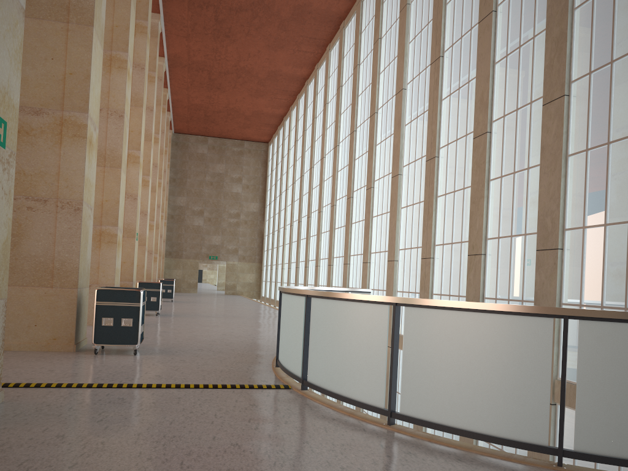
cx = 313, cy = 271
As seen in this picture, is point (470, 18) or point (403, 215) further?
point (403, 215)

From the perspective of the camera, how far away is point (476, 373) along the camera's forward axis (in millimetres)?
6549

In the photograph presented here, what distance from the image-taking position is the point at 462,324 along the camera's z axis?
264 inches

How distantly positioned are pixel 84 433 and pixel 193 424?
130 cm

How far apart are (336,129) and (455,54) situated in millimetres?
14402

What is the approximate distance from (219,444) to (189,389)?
313 cm

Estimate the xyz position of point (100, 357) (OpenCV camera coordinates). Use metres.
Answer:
(-4.71, 1.92, 11.98)

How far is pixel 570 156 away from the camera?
1219 cm

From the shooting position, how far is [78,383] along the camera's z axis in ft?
29.4

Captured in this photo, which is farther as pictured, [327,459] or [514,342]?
[514,342]

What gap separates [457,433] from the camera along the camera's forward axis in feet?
21.8

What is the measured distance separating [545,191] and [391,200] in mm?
10130

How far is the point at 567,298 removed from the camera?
12084 mm

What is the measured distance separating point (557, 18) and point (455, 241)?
6870 mm

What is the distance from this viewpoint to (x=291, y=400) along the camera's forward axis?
872 cm

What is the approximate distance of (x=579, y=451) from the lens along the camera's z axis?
5922 mm

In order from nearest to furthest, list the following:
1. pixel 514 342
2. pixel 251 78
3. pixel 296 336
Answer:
pixel 514 342 < pixel 296 336 < pixel 251 78

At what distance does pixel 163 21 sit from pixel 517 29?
25.0 m

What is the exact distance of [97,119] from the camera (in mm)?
13935

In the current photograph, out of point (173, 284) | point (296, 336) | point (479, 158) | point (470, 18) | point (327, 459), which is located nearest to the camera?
point (327, 459)

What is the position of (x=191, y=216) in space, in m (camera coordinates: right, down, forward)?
(-13.42, -5.95, 59.53)

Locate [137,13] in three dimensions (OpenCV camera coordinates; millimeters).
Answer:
(-8340, -12170, 25671)

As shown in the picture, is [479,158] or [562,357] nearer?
[562,357]
